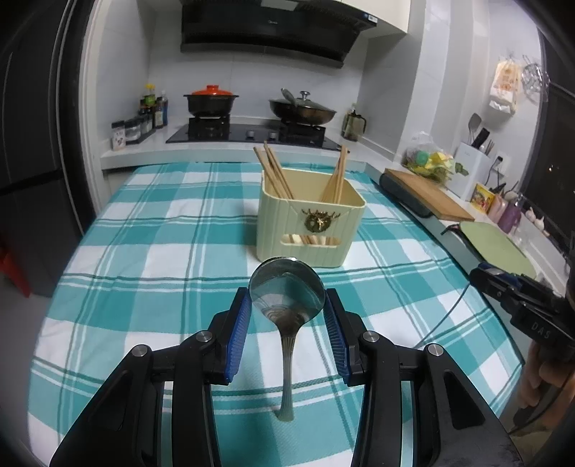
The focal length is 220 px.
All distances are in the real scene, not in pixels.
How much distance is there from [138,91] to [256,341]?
3.898 feet

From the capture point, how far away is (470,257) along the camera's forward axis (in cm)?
39.6

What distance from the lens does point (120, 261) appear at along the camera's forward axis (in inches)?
12.03

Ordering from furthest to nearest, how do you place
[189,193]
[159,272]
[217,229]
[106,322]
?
[189,193] → [217,229] → [159,272] → [106,322]

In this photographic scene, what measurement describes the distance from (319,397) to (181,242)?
33.3 cm

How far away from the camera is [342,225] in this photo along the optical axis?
32.9cm

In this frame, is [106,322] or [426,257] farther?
[426,257]

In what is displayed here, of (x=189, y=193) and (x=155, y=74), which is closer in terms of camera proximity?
(x=189, y=193)

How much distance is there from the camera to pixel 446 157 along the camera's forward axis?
0.713 m

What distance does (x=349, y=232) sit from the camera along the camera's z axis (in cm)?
34.0

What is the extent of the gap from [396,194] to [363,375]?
709mm

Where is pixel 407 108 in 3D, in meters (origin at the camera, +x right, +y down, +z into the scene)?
(0.568, -0.602, 0.790)

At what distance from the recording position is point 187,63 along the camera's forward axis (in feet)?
2.726

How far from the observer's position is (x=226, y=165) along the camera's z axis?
69.0cm

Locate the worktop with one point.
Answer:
[162,251]

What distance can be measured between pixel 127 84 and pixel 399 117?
1.266 meters

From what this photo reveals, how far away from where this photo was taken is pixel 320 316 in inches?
11.77

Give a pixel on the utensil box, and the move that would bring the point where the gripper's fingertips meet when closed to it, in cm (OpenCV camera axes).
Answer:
[311, 215], offset (3.6, -6.6, 18.0)

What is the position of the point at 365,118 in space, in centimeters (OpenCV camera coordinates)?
(47.3, -70.7, 111.8)
